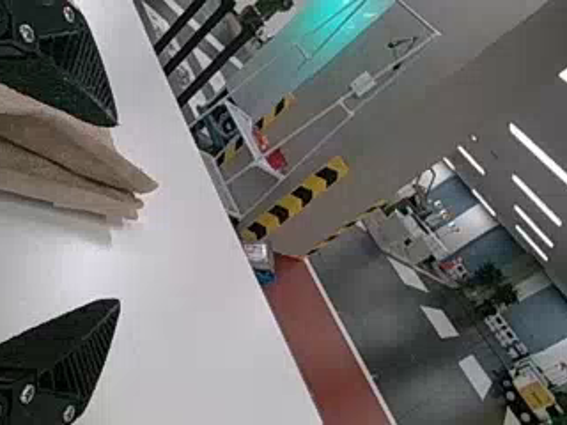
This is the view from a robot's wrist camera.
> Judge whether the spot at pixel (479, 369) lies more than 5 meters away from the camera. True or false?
True.
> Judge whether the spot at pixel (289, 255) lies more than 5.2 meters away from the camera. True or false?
False.
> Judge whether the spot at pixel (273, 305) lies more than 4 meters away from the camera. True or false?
False.
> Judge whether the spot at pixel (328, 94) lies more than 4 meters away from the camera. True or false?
False.
